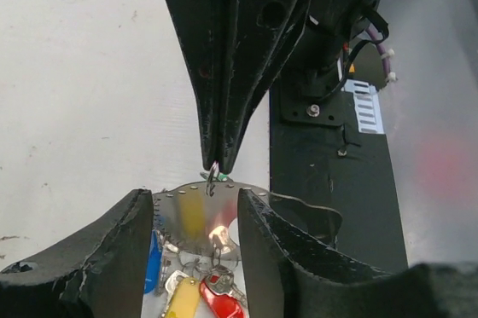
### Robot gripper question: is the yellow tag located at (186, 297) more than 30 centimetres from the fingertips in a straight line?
No

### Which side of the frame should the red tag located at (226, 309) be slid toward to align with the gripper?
Left

